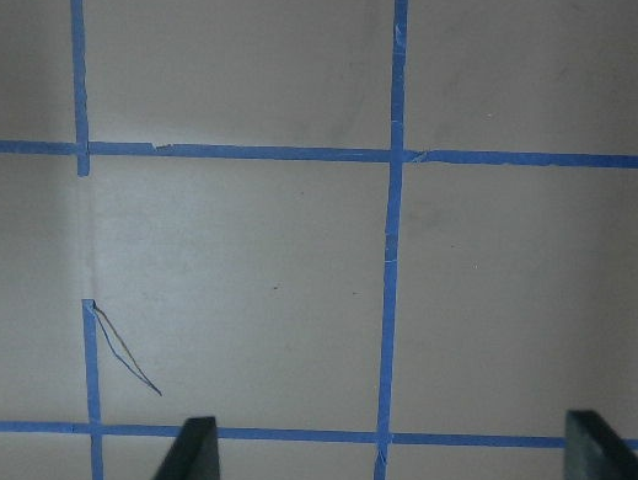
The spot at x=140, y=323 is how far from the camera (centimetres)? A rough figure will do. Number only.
48
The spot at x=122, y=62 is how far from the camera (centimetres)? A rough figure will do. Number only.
44
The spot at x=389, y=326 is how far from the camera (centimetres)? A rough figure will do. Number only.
47
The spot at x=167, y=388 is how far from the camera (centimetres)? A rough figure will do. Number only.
50
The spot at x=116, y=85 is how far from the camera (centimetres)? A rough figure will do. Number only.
44
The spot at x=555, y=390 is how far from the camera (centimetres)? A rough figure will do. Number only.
48
